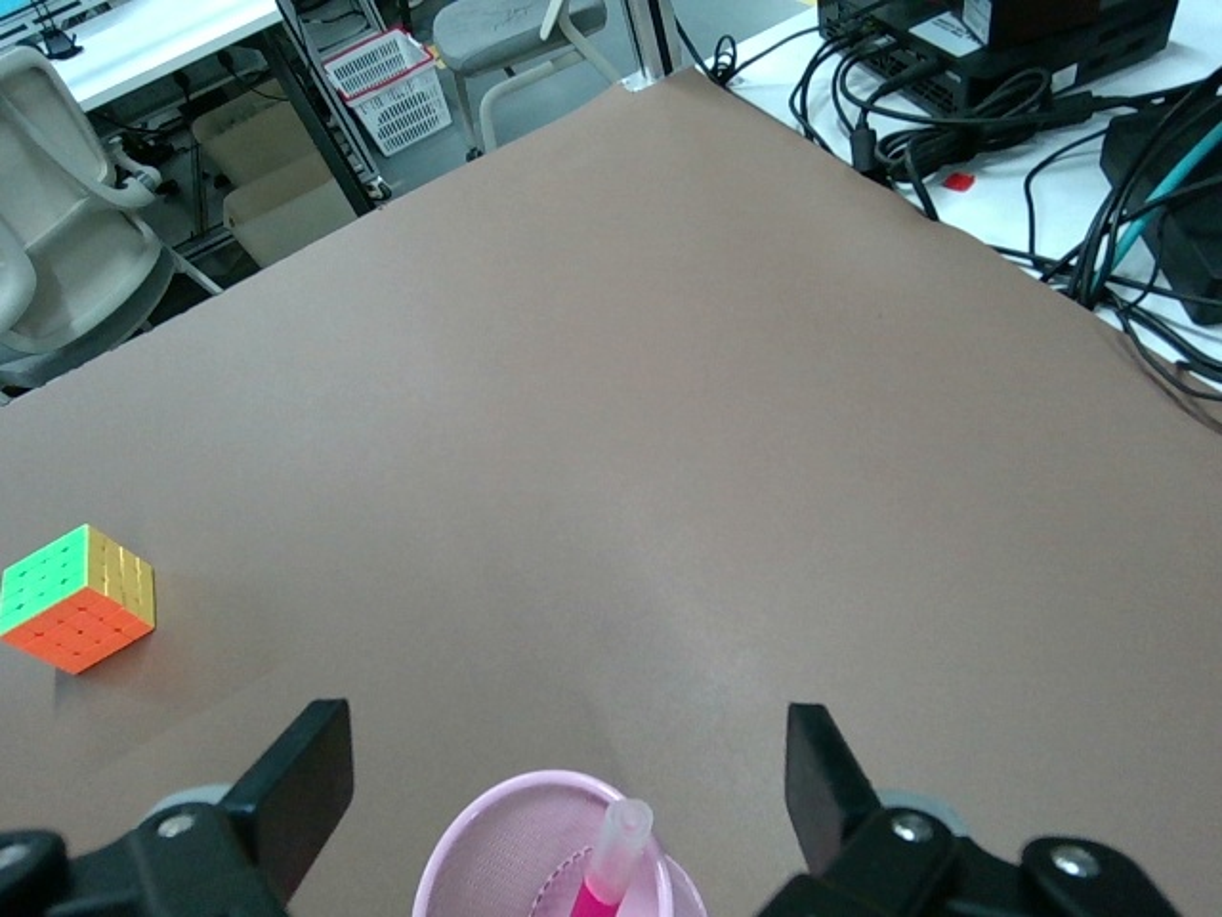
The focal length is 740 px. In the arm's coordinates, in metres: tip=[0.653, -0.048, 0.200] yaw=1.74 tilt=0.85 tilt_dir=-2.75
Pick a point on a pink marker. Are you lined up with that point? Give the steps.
Pink marker: pixel (625, 831)
Going straight down, the gripper lands at: (670, 867)
Gap right in the picture ≈ -0.012 m
Gap up in the picture ≈ 0.008 m
Picture right, in the arm's axes = (cos(yaw), sin(yaw)) = (cos(1.74), sin(1.74)) = (-0.168, 0.986)
Picture up, in the arm's axes = (-sin(yaw), cos(yaw)) = (-0.986, -0.168)
Move = gap right × picture right + gap up × picture up = -0.012 × (-0.168, 0.986) + 0.008 × (-0.986, -0.168) = (-0.006, -0.013) m
Target = tip + move = (0.653, -0.048) + (-0.006, -0.013) = (0.647, -0.061) m
Distance to move = √((-0.006)² + (-0.013)²) = 0.014 m
Lined up (within 0.02 m)? 0.014 < 0.02, so yes
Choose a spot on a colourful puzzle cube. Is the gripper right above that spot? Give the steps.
Colourful puzzle cube: pixel (79, 597)
Going straight down, the gripper lands at: (670, 867)
Gap right in the picture ≈ -0.367 m
Gap up in the picture ≈ 0.186 m
Picture right, in the arm's axes = (cos(yaw), sin(yaw)) = (cos(1.74), sin(1.74)) = (-0.168, 0.986)
Picture up, in the arm's axes = (-sin(yaw), cos(yaw)) = (-0.986, -0.168)
Move = gap right × picture right + gap up × picture up = -0.367 × (-0.168, 0.986) + 0.186 × (-0.986, -0.168) = (-0.122, -0.393) m
Target = tip + move = (0.653, -0.048) + (-0.122, -0.393) = (0.531, -0.441) m
Distance to move = √((-0.122)² + (-0.393)²) = 0.412 m
Lined up (within 0.02 m)? 0.412 ≥ 0.02, so no
